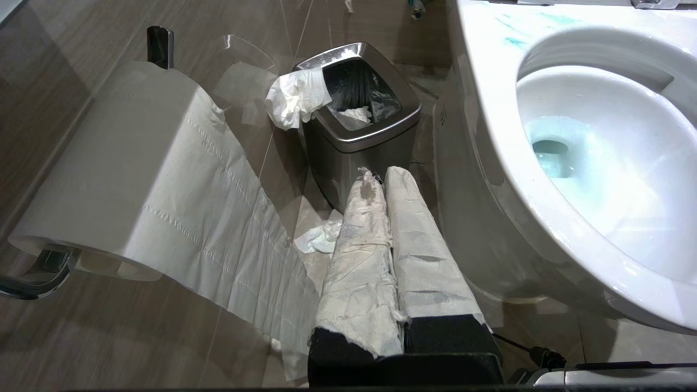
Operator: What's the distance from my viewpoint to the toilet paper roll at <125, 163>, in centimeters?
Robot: 16.5 cm.
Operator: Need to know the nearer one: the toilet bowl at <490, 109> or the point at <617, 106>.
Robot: The toilet bowl at <490, 109>.
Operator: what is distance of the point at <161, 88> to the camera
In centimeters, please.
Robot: 18.6 cm.
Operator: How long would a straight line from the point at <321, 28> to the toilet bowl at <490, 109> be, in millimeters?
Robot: 581 mm.
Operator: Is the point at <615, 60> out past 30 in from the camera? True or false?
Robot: False.
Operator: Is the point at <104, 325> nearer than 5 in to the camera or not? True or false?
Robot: False.
